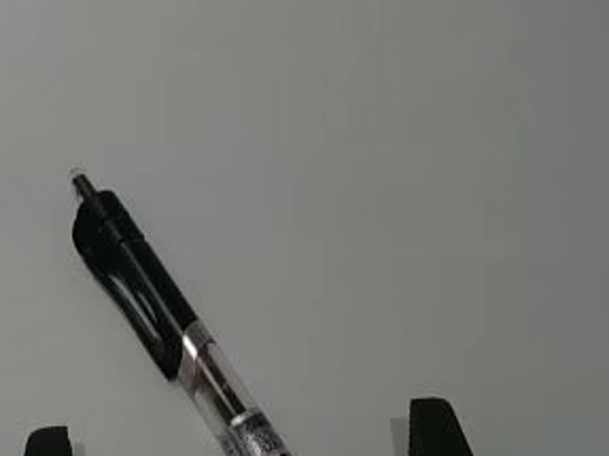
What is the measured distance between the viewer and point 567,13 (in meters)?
0.254

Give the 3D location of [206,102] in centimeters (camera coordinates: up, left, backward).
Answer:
(3.5, 2.8, -23.3)

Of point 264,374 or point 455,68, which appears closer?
point 264,374

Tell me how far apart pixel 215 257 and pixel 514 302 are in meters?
0.076

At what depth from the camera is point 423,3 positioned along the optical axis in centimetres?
25.1

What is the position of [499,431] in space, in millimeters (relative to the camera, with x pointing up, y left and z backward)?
(-47, -45, -206)

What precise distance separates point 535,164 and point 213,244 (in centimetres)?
9.0

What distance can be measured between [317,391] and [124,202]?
7.0cm

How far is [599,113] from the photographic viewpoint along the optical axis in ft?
0.791

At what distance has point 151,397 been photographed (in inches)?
7.96

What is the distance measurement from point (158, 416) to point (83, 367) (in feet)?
0.072

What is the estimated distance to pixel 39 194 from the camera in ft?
0.717

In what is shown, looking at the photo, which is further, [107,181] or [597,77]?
[597,77]

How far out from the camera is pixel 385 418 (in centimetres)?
20.5

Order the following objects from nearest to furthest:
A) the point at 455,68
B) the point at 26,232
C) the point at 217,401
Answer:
the point at 217,401 → the point at 26,232 → the point at 455,68

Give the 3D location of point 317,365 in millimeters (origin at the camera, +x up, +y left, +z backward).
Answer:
(-33, -3, -208)

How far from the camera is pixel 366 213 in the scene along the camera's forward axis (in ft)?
0.736

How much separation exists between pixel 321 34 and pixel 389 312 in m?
0.085

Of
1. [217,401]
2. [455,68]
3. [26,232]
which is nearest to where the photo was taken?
[217,401]

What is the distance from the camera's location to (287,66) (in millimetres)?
239

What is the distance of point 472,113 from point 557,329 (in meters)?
0.063

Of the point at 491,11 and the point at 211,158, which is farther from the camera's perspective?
the point at 491,11

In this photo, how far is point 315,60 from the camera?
0.241 m
